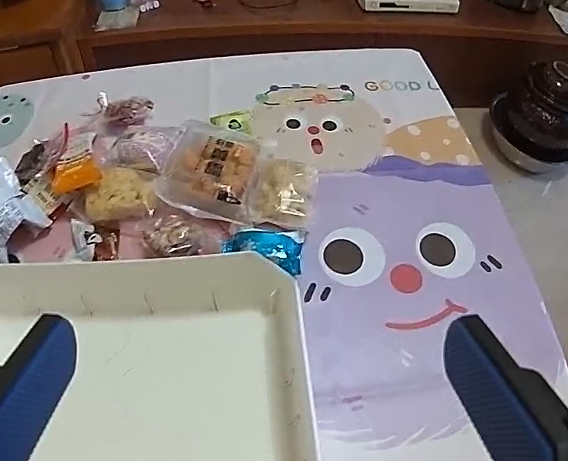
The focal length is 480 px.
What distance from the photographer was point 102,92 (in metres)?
0.57

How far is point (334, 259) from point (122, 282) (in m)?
0.20

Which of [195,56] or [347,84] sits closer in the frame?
[347,84]

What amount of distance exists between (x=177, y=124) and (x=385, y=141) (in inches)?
10.12

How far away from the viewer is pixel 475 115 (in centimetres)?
158.1

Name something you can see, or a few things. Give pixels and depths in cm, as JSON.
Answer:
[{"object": "shallow square tray", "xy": [136, 433], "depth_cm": 35.7}, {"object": "bench", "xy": [505, 245], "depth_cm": 47.5}]

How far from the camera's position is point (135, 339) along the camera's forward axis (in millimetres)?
406

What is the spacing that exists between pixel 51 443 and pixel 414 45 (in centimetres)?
137.5

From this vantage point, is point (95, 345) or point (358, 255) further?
point (358, 255)

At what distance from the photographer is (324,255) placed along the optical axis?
1.527 ft

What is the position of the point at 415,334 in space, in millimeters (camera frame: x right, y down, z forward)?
(121, 98, 419)

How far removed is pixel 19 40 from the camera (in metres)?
1.03

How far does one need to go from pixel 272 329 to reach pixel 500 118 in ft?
4.39

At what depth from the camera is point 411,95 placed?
1.993ft

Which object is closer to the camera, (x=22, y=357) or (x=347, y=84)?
(x=22, y=357)

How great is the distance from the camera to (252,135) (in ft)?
1.82

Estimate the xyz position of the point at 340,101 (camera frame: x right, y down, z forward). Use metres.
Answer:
(0.074, -0.167, 0.595)

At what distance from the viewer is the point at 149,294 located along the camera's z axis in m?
0.40
